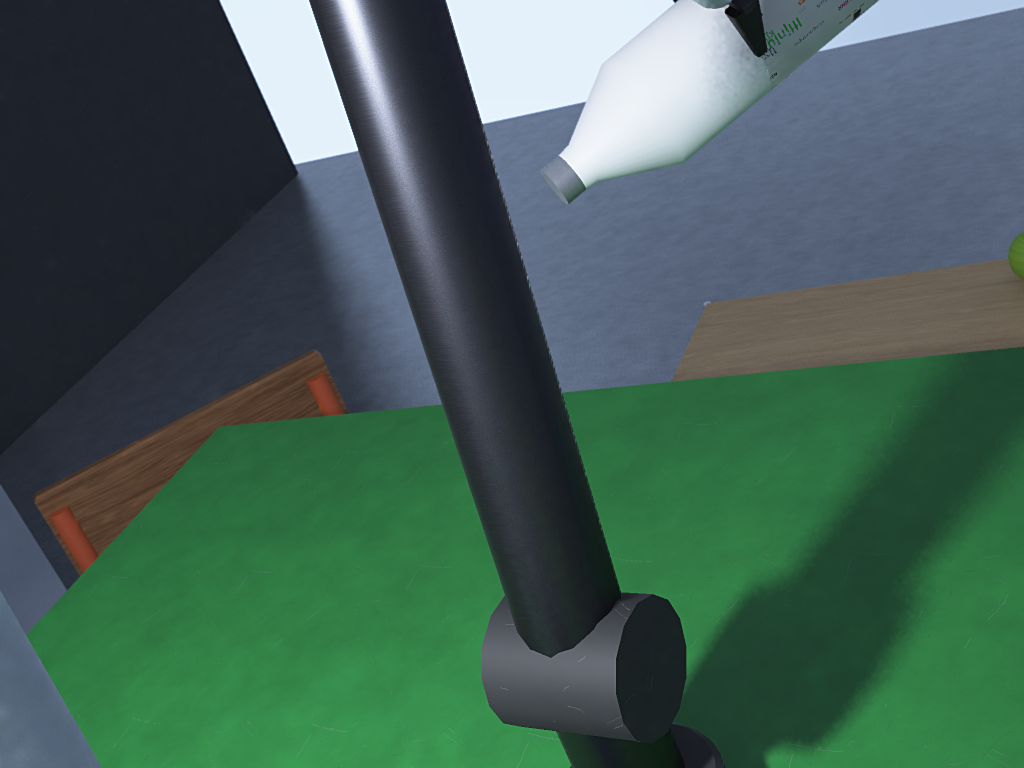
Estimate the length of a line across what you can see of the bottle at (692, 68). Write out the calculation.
Real size ≈ 8.5 cm
Opposite edges: (654, 21), (735, 119)
Size in the image = √((735 - 654)² + (119 - 21)²) = 127 px
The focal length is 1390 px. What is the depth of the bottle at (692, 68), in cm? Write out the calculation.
Distance from the camera = focal length · real size / size in the image = 1390 · 8.5 / 127 = 93.0 cm
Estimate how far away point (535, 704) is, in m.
0.753
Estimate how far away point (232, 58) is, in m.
5.636
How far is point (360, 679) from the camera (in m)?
1.060
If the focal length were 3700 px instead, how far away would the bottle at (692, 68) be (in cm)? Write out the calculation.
Distance from the camera = focal length · real size / size in the image = 3700 · 8.5 / 127 = 247.6 cm
